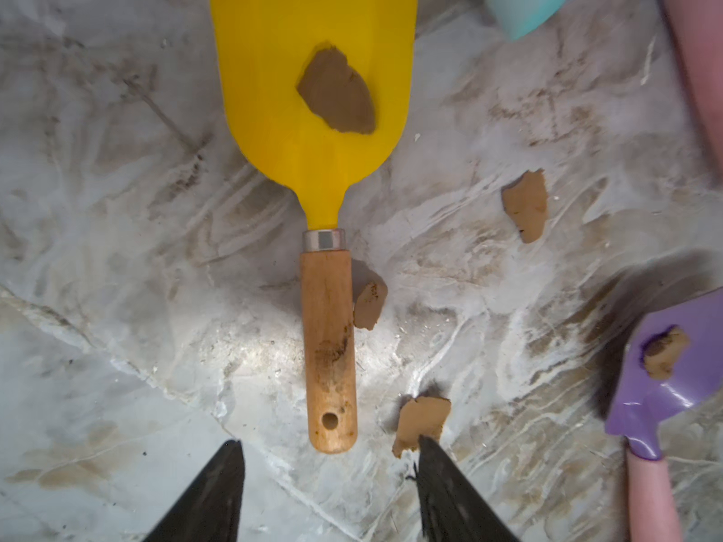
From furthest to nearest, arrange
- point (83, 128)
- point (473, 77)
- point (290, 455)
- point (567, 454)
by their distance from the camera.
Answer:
1. point (567, 454)
2. point (290, 455)
3. point (473, 77)
4. point (83, 128)

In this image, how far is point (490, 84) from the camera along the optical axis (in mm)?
140

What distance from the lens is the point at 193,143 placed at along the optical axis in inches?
4.58

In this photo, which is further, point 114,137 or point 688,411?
point 688,411

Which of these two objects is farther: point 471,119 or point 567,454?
point 567,454

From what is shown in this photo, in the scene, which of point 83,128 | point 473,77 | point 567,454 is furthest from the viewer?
point 567,454

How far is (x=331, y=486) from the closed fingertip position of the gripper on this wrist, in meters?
0.096

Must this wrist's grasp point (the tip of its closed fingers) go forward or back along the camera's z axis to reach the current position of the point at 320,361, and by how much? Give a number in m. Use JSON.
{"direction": "forward", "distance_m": 0.029}

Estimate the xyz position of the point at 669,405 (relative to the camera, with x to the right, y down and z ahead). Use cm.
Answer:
(17.7, 7.4, 19.4)

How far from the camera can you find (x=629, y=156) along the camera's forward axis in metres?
0.162

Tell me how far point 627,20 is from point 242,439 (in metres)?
0.252

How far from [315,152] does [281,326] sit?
0.244ft

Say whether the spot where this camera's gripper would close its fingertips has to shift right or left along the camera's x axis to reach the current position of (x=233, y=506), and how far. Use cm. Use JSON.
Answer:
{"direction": "left", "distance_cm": 2.6}

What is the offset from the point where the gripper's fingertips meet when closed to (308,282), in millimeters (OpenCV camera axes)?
(-12, -49, 28)

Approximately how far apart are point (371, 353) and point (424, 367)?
1.20 inches

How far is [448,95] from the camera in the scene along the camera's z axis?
13.7 cm

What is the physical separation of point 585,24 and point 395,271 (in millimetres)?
125

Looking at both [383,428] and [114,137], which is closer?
[114,137]

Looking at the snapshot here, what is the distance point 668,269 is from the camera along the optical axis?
0.600 ft

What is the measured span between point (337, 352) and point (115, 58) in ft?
0.432

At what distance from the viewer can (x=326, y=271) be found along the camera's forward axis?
0.391ft

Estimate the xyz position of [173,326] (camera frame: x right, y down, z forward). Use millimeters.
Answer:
(-86, 24, 129)

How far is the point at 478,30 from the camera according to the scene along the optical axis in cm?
13.4

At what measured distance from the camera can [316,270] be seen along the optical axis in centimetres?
11.9

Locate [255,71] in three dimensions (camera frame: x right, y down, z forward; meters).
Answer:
(-0.038, -0.066, 0.107)

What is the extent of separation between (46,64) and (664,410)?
13.25 inches

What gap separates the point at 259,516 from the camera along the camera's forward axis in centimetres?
16.1
